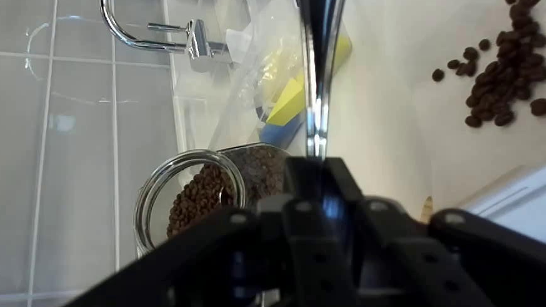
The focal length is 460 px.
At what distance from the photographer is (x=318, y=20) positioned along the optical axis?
151 mm

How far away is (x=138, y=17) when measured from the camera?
883mm

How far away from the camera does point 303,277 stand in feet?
0.30

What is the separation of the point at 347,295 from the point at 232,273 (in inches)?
1.61

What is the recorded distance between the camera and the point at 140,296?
9.0cm

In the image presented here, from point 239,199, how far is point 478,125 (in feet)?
0.77

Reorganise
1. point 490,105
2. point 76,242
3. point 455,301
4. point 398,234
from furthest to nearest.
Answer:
point 76,242 → point 490,105 → point 398,234 → point 455,301

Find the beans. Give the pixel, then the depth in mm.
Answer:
[510, 63], 295 mm

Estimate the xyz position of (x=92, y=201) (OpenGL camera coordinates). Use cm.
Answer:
(-26.9, -7.2, -66.4)

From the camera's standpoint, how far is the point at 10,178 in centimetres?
64.5

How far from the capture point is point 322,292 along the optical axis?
0.09m

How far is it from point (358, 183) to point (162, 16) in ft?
2.04

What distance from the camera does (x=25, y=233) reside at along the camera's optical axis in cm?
61.6

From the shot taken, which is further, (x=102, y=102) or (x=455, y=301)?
(x=102, y=102)

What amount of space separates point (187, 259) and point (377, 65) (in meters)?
0.35

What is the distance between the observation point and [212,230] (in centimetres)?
11.4

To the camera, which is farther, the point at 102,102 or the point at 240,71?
the point at 102,102

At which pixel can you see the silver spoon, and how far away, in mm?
(323, 9), 149 mm

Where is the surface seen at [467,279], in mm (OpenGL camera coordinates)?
(38, -25, -95)
